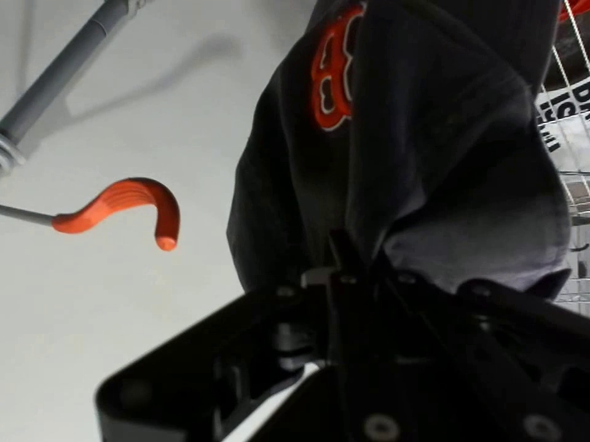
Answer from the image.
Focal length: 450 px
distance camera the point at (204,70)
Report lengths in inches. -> 34.2 in
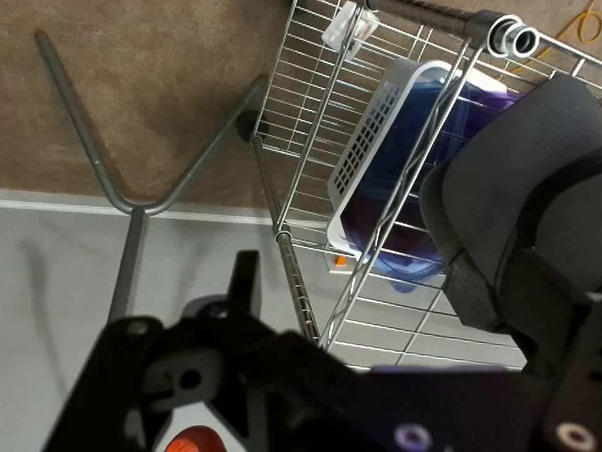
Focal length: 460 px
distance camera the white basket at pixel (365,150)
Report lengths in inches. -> 24.5 in
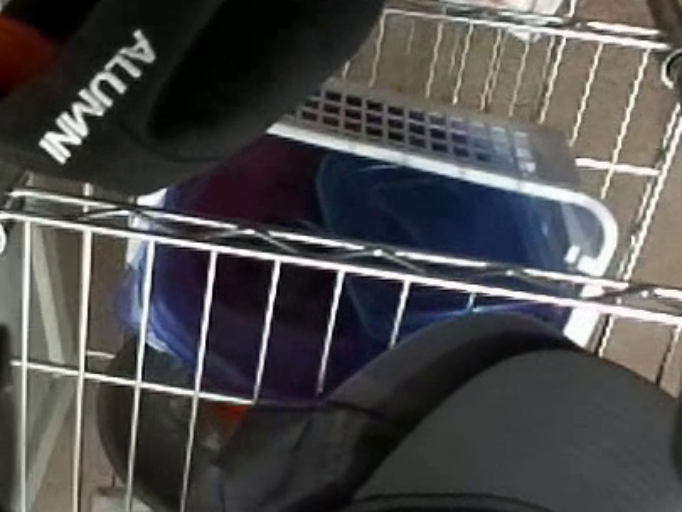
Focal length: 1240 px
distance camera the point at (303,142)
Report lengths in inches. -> 29.8 in
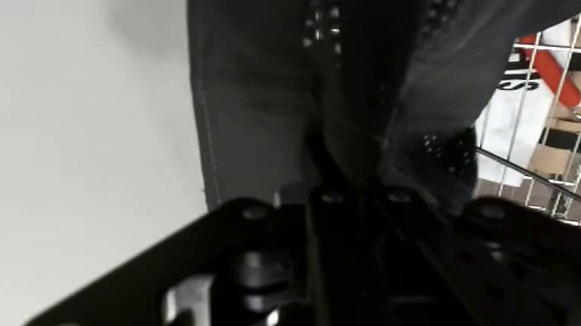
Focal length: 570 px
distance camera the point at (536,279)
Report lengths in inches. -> 4.5 in
